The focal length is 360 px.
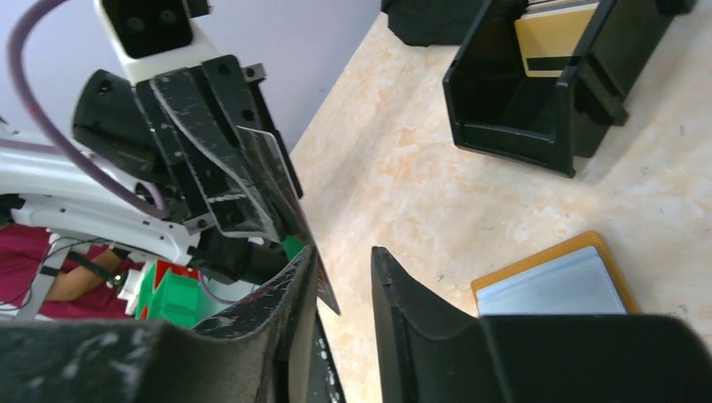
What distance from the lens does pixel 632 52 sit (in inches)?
9.80

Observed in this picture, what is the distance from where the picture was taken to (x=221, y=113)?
0.21 metres

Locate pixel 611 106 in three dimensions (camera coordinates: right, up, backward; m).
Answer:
(0.174, 0.066, -0.244)

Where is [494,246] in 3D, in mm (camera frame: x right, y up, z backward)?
(117, -36, -307)

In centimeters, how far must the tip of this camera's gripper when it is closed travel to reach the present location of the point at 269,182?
6.0

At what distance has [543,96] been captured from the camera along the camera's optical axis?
324 millimetres

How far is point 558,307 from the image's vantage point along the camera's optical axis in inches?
9.41

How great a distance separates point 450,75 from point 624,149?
143 mm

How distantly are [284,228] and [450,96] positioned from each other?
0.21 metres

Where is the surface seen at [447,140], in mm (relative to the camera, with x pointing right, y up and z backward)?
(101, 71, -405)

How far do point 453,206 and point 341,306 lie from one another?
18.7cm

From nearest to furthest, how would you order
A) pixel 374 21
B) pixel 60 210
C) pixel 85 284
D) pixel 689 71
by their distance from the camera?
pixel 689 71 → pixel 60 210 → pixel 374 21 → pixel 85 284

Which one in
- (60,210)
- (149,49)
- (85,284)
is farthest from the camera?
(85,284)

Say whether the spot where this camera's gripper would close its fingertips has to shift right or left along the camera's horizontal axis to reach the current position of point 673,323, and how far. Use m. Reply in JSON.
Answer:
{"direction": "right", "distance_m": 0.035}

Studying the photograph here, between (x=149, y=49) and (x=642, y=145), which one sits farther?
(x=642, y=145)

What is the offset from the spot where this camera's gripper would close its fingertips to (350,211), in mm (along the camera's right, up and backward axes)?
(-4, 9, -357)

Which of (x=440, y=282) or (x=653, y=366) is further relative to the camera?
(x=440, y=282)

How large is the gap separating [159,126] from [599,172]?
29.8 cm

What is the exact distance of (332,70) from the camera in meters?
0.74

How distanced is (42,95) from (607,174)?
810 mm

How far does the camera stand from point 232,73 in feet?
0.70

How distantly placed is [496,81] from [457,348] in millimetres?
341

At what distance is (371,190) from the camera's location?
1.595ft

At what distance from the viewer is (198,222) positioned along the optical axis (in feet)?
0.78

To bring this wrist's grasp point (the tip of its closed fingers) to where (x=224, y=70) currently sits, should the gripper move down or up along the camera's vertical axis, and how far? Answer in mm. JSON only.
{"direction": "up", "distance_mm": 100}

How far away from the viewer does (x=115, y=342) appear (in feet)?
0.11

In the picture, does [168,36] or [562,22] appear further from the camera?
[562,22]
